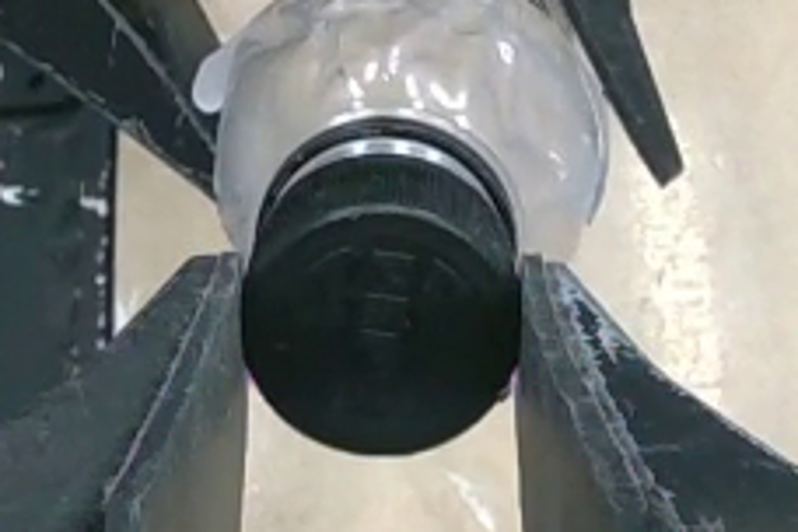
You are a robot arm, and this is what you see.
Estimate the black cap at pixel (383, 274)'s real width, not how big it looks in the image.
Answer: 1.1 inches
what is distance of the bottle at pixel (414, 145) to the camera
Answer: 6.0 inches
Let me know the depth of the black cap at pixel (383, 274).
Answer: 5.4 inches
